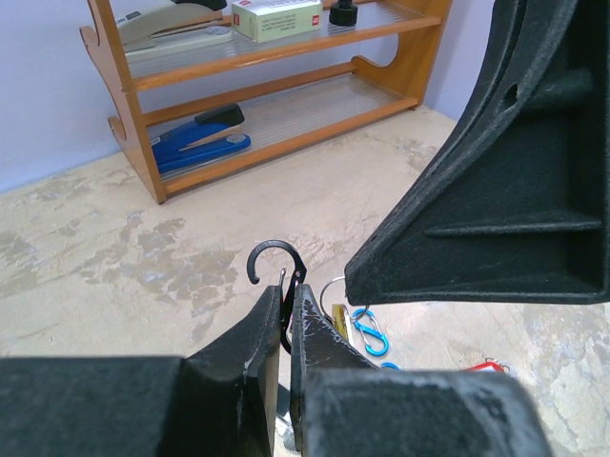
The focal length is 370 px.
Which object, the spot at pixel (530, 302) or the spot at pixel (236, 188), has more distance to the camera? the spot at pixel (236, 188)
So which is further, the spot at pixel (96, 127) or the spot at pixel (107, 37)? the spot at pixel (96, 127)
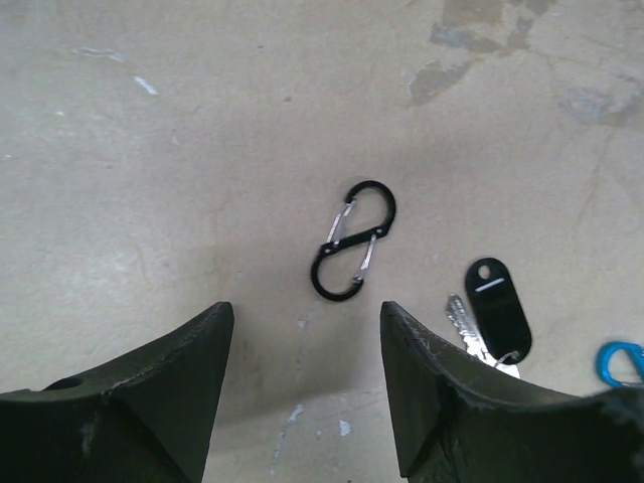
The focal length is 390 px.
Which object, the spot at pixel (174, 37) or the spot at pixel (454, 195), has more distance to the camera? the spot at pixel (454, 195)
So which is further, the spot at pixel (434, 453) or the spot at pixel (0, 302)? the spot at pixel (0, 302)
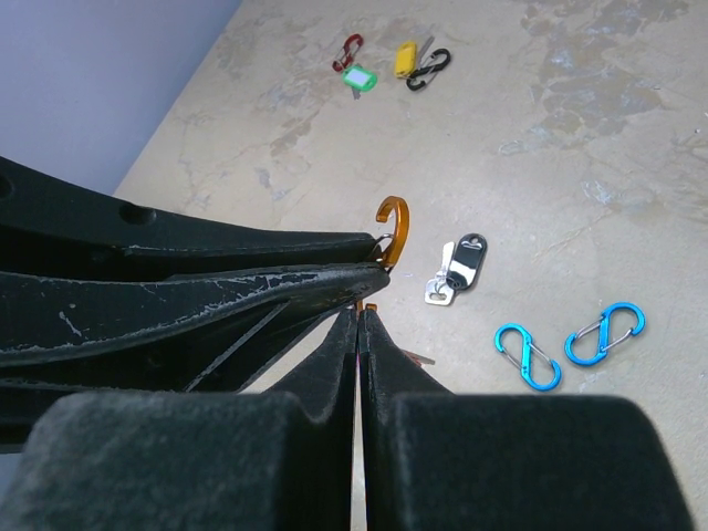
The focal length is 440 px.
Which object, the spot at pixel (668, 45) or the spot at pixel (35, 336), has more distance to the camera? the spot at pixel (668, 45)
So which is further, the spot at pixel (351, 105) or the spot at pixel (50, 379)? the spot at pixel (351, 105)
